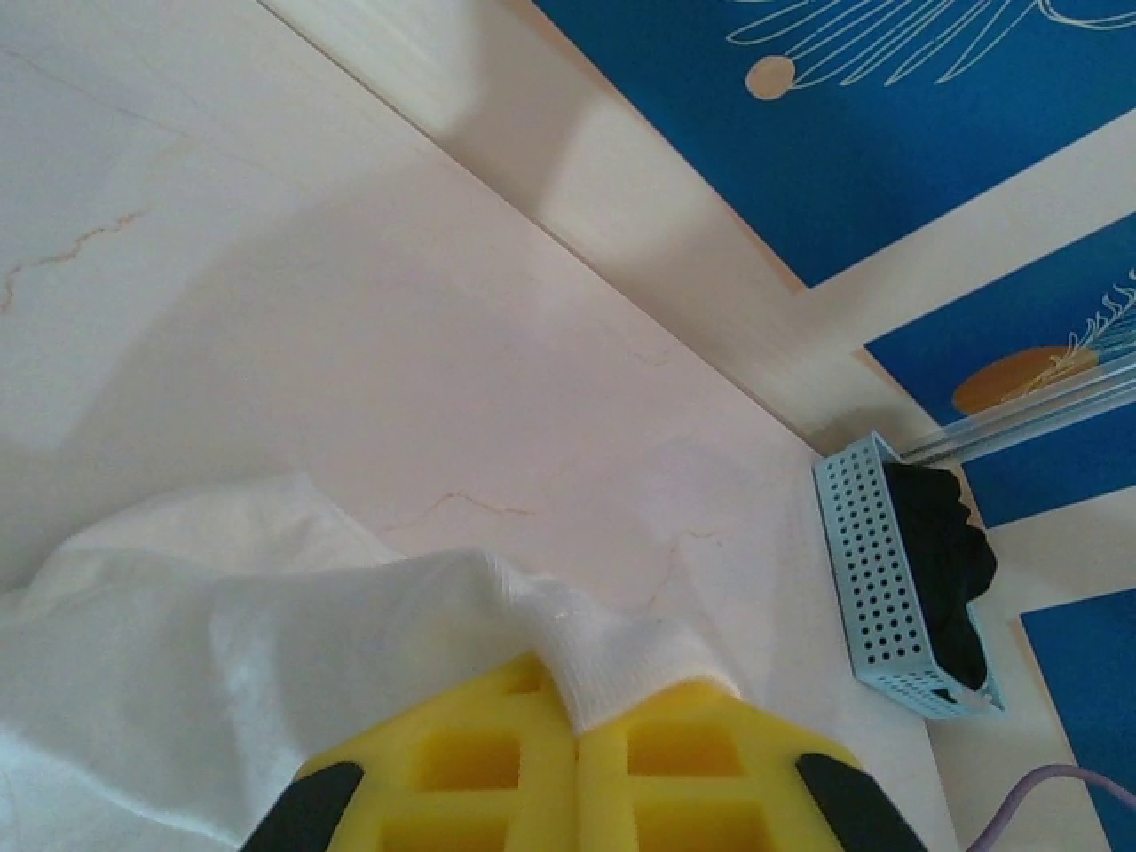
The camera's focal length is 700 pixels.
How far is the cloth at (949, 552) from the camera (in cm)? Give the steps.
Actual size ≈ 24.7 cm
Opposite edges: (926, 468), (984, 679)
Size in pixels = √((984 - 926)² + (679 - 468)²) = 219 px
Depth = focal length × actual size / size in pixels = 700 × 24.7 / 219 = 78.9 cm
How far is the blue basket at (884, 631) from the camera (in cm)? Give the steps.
Actual size ≈ 30.7 cm
Opposite edges: (828, 457), (943, 717)
Size in pixels = √((943 - 828)² + (717 - 457)²) = 284 px
Depth = focal length × actual size / size in pixels = 700 × 30.7 / 284 = 75.7 cm
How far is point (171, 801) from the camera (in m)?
0.205
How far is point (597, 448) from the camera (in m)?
0.531
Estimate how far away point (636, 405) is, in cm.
60.1
